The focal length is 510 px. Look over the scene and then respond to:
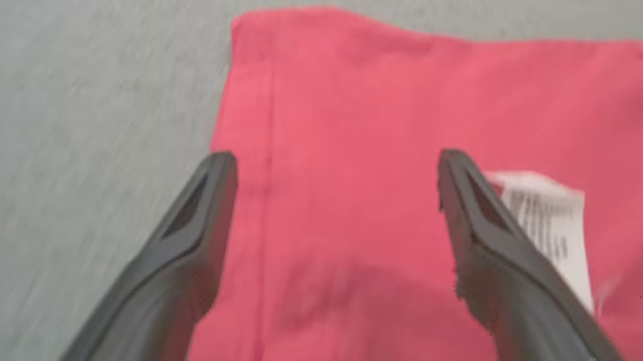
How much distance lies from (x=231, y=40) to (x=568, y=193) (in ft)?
0.50

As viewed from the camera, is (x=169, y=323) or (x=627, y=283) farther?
(x=627, y=283)

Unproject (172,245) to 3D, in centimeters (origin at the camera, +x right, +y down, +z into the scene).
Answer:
(-2.3, 1.0, 8.3)

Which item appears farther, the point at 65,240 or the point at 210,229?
the point at 65,240

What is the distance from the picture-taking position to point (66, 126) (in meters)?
0.18

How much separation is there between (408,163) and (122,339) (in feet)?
0.39

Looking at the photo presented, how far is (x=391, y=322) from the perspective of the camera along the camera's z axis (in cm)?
13.6

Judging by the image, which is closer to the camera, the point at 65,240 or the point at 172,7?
the point at 65,240

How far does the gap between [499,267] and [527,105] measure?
0.13 m

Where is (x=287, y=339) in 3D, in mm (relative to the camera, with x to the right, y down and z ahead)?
(-8, 39, 133)

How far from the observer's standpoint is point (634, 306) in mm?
142

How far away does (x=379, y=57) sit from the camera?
0.20 m

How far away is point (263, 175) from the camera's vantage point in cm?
16.6

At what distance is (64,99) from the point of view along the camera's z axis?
0.627 feet

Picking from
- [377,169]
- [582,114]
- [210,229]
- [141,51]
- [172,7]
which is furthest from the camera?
[172,7]

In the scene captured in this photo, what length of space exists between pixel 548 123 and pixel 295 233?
104 mm

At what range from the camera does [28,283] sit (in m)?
0.14

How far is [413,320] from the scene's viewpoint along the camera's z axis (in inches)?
5.40

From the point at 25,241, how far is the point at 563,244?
0.508 ft

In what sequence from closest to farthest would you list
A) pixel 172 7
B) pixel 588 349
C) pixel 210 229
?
pixel 588 349, pixel 210 229, pixel 172 7

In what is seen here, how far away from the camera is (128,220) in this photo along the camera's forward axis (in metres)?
0.16

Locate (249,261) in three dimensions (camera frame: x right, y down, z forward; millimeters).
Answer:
(-20, 22, 146)

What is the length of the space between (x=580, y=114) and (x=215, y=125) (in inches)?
5.43
